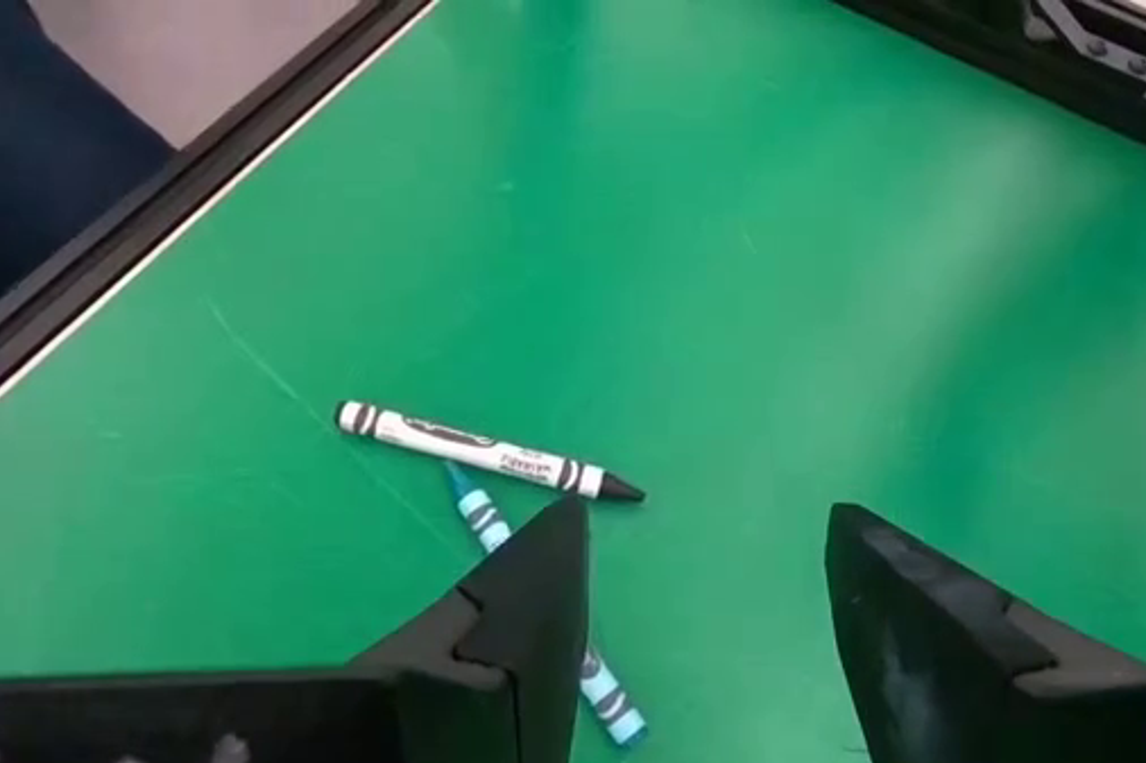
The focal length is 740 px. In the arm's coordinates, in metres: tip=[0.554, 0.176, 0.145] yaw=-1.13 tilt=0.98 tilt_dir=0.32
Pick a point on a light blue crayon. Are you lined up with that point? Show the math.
Light blue crayon: pixel (608, 698)
Where the gripper would land if lowered straight down: (614, 700)
Offset right in the image ≈ -0.002 m
Offset up in the image ≈ 0.001 m
Image right, in the arm's axes = (cos(yaw), sin(yaw)) = (cos(-1.13), sin(-1.13)) = (0.427, -0.904)
Image up, in the arm's axes = (-sin(yaw), cos(yaw)) = (0.904, 0.427)
Move = offset right × image right + offset up × image up = -0.002 × (0.427, -0.904) + 0.001 × (0.904, 0.427) = (0.000, 0.002) m
Target = tip + move = (0.554, 0.176) + (0.000, 0.002) = (0.554, 0.178) m
Distance to move = √(0.000² + 0.002²) = 0.002 m
Lined up (within 0.02 m)? 0.002 < 0.02, so yes
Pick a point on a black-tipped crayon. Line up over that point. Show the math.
Black-tipped crayon: pixel (485, 453)
Where the gripper would land if lowered straight down: (614, 700)
Offset right in the image ≈ -0.041 m
Offset up in the image ≈ 0.066 m
Image right, in the arm's axes = (cos(yaw), sin(yaw)) = (cos(-1.13), sin(-1.13)) = (0.427, -0.904)
Image up, in the arm's axes = (-sin(yaw), cos(yaw)) = (0.904, 0.427)
Move = offset right × image right + offset up × image up = -0.041 × (0.427, -0.904) + 0.066 × (0.904, 0.427) = (0.042, 0.065) m
Target = tip + move = (0.554, 0.176) + (0.042, 0.065) = (0.596, 0.241) m
Distance to move = √(0.042² + 0.065²) = 0.077 m
Lined up before the move (within 0.02 m)? 0.077 ≥ 0.02, so no
